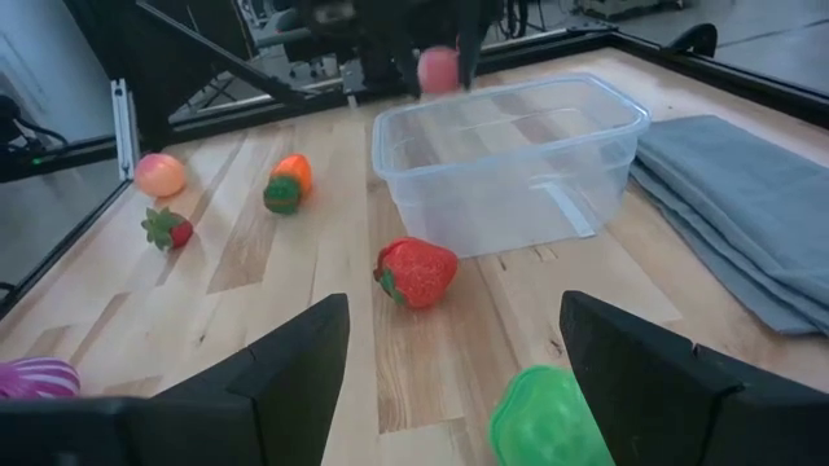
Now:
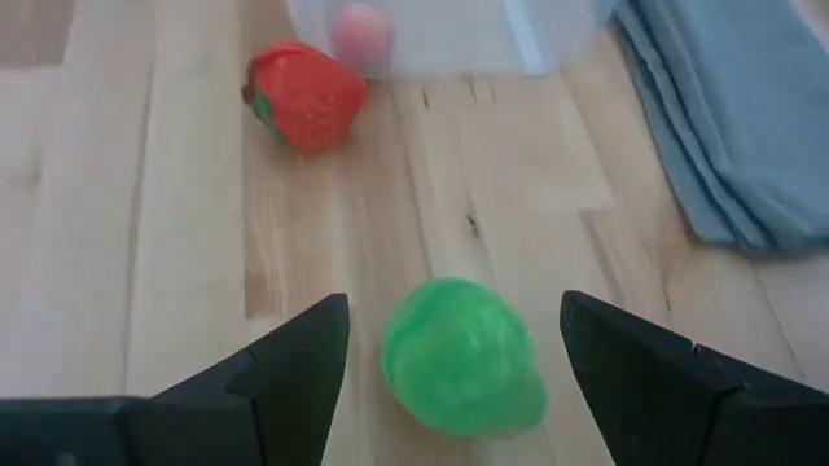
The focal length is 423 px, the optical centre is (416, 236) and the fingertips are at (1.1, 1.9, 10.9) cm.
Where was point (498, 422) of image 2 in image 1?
out of view
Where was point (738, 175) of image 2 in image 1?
[794, 275]
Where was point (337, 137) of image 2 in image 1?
[440, 294]
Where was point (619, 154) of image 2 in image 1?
[676, 279]
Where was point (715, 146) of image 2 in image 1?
[763, 258]
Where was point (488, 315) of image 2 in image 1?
[571, 387]
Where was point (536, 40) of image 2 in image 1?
[581, 212]
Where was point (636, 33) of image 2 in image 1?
[662, 194]
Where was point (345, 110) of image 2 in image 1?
[444, 273]
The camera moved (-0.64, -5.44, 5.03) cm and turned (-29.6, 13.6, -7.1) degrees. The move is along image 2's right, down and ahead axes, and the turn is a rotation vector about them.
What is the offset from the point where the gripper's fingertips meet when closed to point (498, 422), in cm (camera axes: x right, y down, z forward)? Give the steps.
Match in image 1: out of view, so can't triangulate
Depth by eye ≈ 12.7 cm
Right of the camera = (x − centre x) × depth ÷ focal length = (498 − 416) × 12.7 ÷ 423 = 2.5 cm
Down from the camera = (y − centre y) × depth ÷ focal length = (422 − 236) × 12.7 ÷ 423 = 5.6 cm
From the fingertips = (right, down, depth) − fingertips = (2.5, 5.6, 12.7) − (1.1, 1.9, 10.9) = (1.4, 3.7, 1.8) cm
Would closing now pinch that exact spot? no
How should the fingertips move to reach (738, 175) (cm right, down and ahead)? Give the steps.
Match in image 1: (794, 275)
Lens distortion: small
With the camera's turn undone = (794, 275) rotated by (29.6, -13.6, 7.1) degrees = (664, 95)
Disparity in y = 95 − 175 = -80 px
Pixels from centre = 95 − 236 = -141 px
Depth = (focal length × move down − pixels from centre × move ahead) ÷ disparity = (423 × (-5.44) − (-141) × 5.03) ÷ (-80) = (-2301.12 − (-709.23)) ÷ (-80) = -1591.89 ÷ (-80) = 19.9 cm
Right of the camera ≈ 15.4 cm
Down from the camera ≈ -2.9 cm
From the fingertips = (right, down, depth) − fingertips = (15.4, -2.9, 19.9) − (1.1, 1.9, 10.9) = (14.3, -4.8, 9.0) cm
Would closing now pinch that exact spot? no
